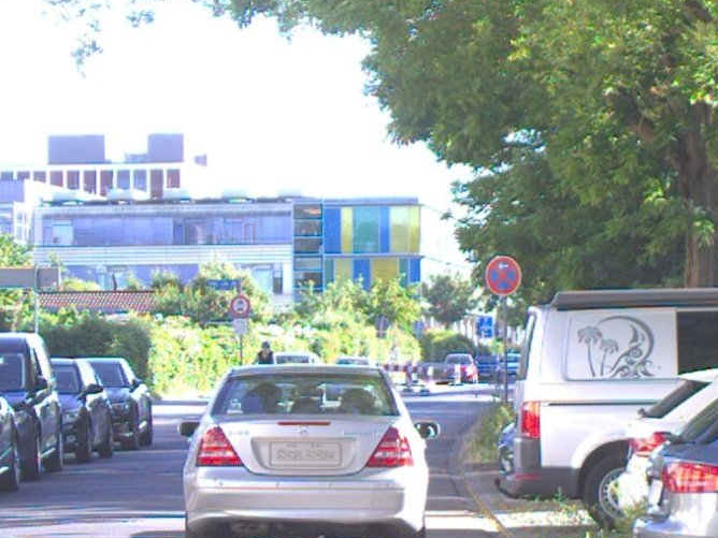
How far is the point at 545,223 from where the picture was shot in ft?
215

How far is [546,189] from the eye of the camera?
213 feet

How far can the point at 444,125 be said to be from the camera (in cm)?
4736

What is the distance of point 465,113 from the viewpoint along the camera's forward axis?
47838 mm

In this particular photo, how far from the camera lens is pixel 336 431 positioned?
80.4 feet

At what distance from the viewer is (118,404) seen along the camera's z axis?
51.5 metres

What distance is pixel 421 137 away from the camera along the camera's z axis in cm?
4786

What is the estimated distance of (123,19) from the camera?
1341 inches

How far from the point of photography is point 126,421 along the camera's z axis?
5171 cm
